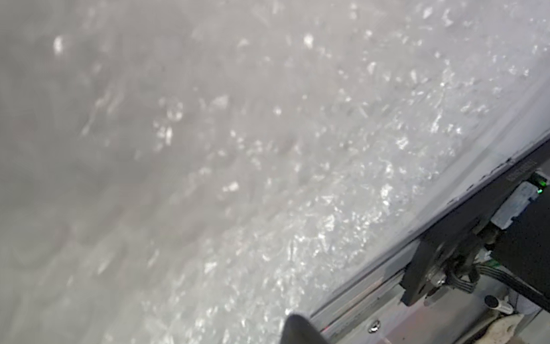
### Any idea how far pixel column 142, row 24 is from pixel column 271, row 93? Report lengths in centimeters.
4.5

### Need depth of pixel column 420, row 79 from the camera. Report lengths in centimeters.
16.8

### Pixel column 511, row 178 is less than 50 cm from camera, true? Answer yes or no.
yes

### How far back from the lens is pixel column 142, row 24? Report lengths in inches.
2.7

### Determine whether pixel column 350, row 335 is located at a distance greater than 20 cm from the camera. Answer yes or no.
yes

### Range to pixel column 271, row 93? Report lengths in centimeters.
10.9

